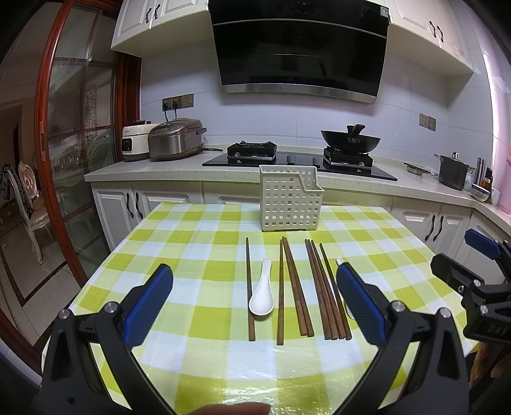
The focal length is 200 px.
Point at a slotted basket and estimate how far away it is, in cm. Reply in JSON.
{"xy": [289, 202], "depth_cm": 45.0}
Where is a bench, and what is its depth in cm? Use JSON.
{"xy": [179, 242], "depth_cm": 42.6}
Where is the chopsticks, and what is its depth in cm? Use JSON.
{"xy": [323, 287], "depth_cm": 29.6}
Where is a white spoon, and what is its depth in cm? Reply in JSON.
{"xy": [261, 295], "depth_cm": 27.5}
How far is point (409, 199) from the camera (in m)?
0.597
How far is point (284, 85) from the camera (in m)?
0.924
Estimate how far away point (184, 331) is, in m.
0.221
